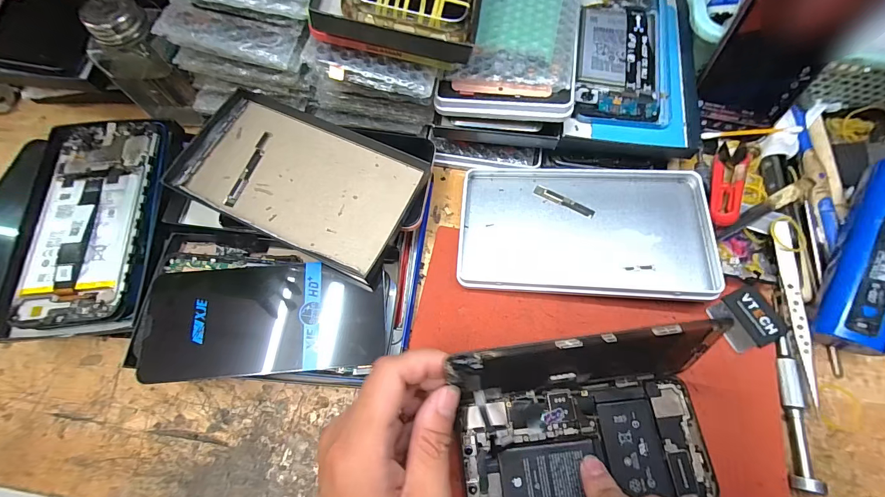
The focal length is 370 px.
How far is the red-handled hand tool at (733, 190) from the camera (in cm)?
29.6
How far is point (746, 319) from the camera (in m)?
0.267
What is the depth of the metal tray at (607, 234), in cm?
28.9
